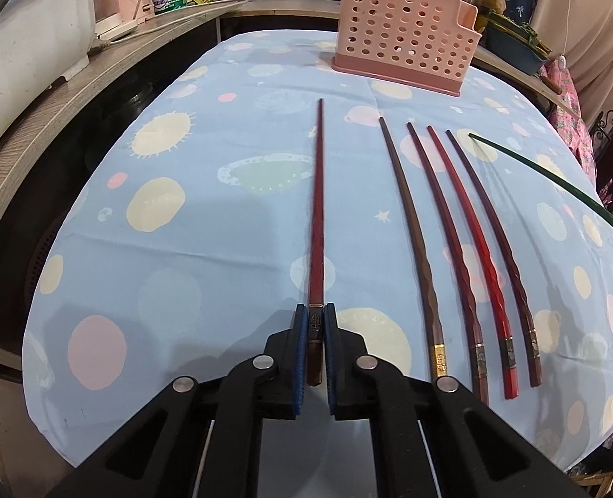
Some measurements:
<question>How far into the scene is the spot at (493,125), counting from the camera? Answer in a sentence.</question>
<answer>The spot at (493,125) appears at a camera distance of 24.6 cm.</answer>
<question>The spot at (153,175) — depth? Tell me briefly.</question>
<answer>The spot at (153,175) is at a depth of 17.4 cm.</answer>
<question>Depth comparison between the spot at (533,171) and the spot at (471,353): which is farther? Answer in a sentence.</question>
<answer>Of the spot at (533,171) and the spot at (471,353), the camera is farther from the spot at (533,171).</answer>
